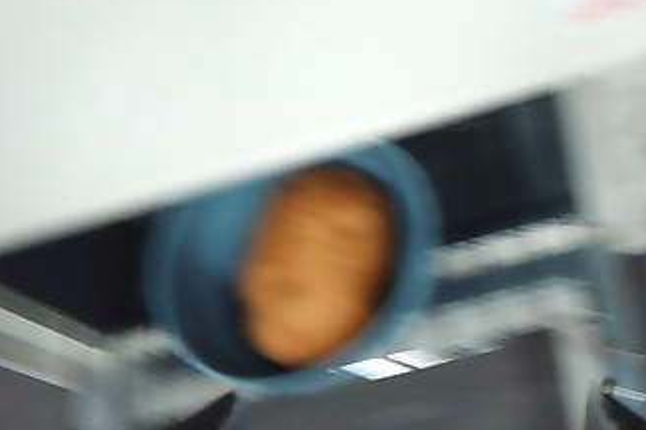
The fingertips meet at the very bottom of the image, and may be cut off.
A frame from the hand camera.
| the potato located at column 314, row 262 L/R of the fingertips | left |
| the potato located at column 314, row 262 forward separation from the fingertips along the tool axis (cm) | 21.8 |
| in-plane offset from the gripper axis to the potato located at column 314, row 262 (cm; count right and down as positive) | -4.5, 6.6 |
